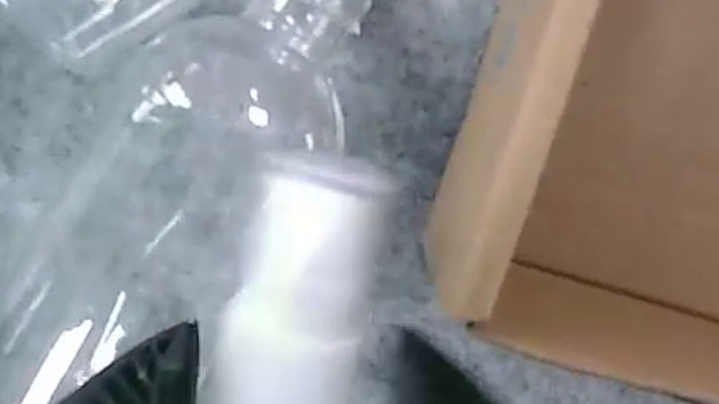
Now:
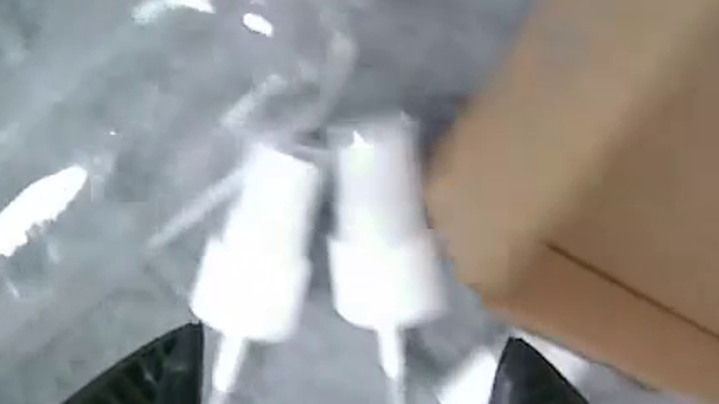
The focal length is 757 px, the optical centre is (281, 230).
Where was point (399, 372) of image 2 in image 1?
out of view
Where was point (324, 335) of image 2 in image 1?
out of view
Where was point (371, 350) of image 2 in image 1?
out of view
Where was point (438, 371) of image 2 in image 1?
out of view
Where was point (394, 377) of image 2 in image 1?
out of view
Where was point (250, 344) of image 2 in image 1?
out of view
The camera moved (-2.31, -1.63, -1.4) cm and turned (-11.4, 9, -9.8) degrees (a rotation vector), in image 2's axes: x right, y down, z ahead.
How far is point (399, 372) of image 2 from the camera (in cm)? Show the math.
Match in image 1: out of view, so can't triangulate
Depth by eye ~ 18.5 cm
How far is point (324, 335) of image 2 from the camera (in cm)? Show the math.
Match in image 1: out of view, so can't triangulate
Depth by eye ~ 18.2 cm
